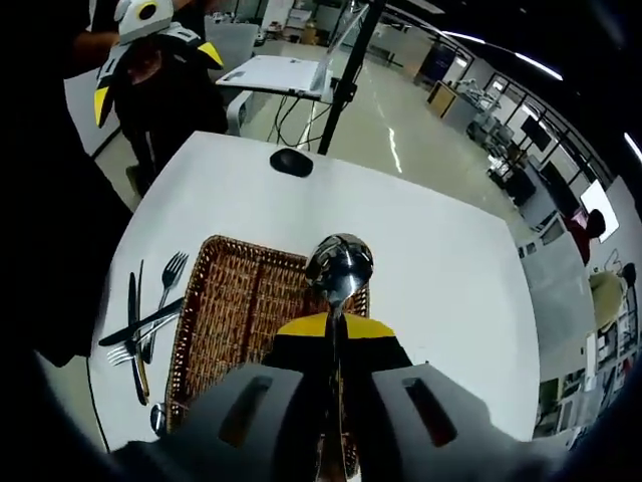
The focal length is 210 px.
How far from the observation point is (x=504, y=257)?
54.5cm

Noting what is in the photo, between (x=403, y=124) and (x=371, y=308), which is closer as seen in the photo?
(x=371, y=308)

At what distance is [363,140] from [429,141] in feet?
4.489

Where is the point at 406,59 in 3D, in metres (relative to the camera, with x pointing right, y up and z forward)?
(2.219, 4.870, 4.622)

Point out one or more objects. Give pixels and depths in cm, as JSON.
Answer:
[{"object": "black mouse", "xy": [291, 161], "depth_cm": 45.3}, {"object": "laptop", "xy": [276, 70], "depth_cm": 47.2}, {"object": "wicker tray", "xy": [250, 249], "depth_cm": 29.6}]

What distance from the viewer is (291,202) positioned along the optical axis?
1.379ft

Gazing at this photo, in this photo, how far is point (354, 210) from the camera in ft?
1.493

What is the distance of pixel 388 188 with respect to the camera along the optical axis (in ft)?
1.748

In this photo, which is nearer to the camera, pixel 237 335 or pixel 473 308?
pixel 237 335

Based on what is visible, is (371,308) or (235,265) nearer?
(235,265)

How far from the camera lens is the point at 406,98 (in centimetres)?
395.2

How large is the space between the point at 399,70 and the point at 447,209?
6.582m

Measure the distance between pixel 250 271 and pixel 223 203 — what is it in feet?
0.500

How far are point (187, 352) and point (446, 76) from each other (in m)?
7.048

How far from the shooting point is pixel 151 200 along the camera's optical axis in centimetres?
31.8

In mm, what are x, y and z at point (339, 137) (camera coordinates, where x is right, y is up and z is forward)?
(80, 925, 2137)

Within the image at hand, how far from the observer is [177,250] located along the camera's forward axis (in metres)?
0.290

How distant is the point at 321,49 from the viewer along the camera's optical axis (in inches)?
187.28
